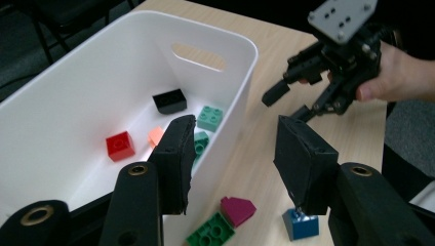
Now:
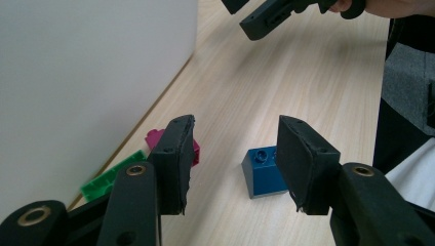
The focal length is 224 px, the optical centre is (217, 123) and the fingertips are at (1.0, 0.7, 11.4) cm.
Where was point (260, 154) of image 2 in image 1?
[296, 213]
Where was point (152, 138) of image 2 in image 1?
[225, 204]
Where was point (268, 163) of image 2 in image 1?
[302, 219]
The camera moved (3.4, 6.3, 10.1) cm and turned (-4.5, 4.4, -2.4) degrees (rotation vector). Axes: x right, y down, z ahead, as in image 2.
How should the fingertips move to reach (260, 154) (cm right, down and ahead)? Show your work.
In image 1: (296, 213)
Lens distortion: small
Corrected for the turn = (296, 213) rotated by (4.5, -4.4, 2.4) degrees = (272, 194)
Shift in y = 194 − 154 = 40 px
Pixels from centre = 194 − 123 = 71 px
Depth = (focal length × move down − pixels from centre × move ahead) / shift = (224 × 6.3 − 71 × 10.1) / 40 = (1411.2 − 717.1) / 40 = 694.1 / 40 = 17.4 cm
Right of the camera = (x − centre x) × depth / focal length = (260 − 217) × 17.4 / 224 = 3.3 cm
Down from the camera = (y − centre y) × depth / focal length = (154 − 123) × 17.4 / 224 = 2.4 cm
From the fingertips = (right, down, depth) − fingertips = (3.3, 2.4, 17.4) − (1.0, 0.7, 11.4) = (2.3, 1.7, 6.0) cm
Between the fingers? no
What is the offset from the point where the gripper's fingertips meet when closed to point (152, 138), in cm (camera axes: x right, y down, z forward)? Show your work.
In image 1: (225, 204)
Lens distortion: small
Corrected for the turn = (225, 204) rotated by (4.5, -4.4, 2.4) degrees = (205, 185)
Shift in x = 205 − 152 = 53 px
Pixels from centre = 205 − 217 = -12 px
Depth = (focal length × move right − pixels from centre × move ahead) / shift = (224 × 3.4 − (-12) × 10.1) / 53 = (761.6 − (-121.2)) / 53 = 882.8 / 53 = 16.7 cm
Right of the camera = (x − centre x) × depth / focal length = (152 − 217) × 16.7 / 224 = -4.8 cm
Down from the camera = (y − centre y) × depth / focal length = (138 − 123) × 16.7 / 224 = 1.1 cm
From the fingertips = (right, down, depth) − fingertips = (-4.8, 1.1, 16.7) − (1.0, 0.7, 11.4) = (-5.8, 0.4, 5.3) cm
Between the fingers? no
